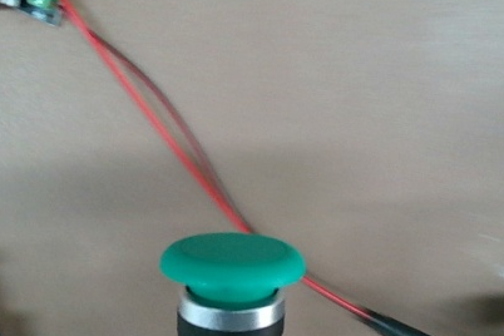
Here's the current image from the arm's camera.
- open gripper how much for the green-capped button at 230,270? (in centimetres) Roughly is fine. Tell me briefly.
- The green-capped button at 230,270 has a width of 4 centimeters.
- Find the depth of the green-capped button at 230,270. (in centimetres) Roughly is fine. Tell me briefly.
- Relative to the camera, the green-capped button at 230,270 sits at a depth of 12 centimeters.
